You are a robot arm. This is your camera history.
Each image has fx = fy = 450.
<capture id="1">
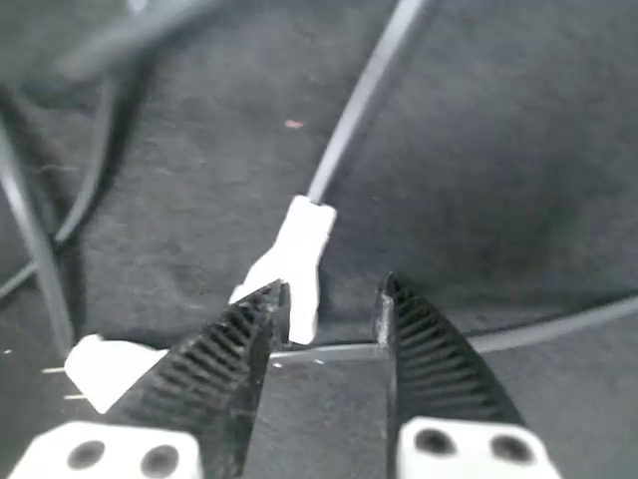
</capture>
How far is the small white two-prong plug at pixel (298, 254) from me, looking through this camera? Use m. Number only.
0.120

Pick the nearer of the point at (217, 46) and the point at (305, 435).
point at (217, 46)

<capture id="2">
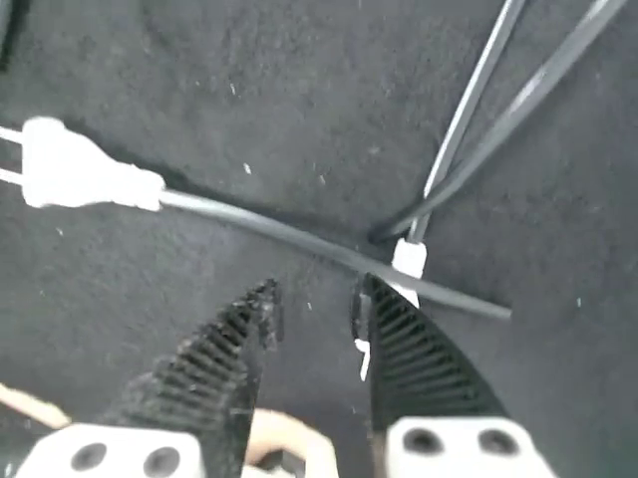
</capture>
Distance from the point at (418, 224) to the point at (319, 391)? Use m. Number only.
0.077

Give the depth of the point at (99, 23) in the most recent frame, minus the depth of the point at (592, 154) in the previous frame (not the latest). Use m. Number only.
0.023

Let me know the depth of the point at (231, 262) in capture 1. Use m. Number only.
0.123

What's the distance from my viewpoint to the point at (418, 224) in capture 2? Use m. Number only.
0.150

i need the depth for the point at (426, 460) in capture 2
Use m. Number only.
0.072

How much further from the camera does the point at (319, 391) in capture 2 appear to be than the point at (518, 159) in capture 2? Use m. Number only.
0.035

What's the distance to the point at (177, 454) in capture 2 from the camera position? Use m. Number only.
0.074

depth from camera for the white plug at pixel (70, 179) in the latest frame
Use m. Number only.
0.142

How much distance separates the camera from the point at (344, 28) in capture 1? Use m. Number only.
0.092

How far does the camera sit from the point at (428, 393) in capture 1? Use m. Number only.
0.088

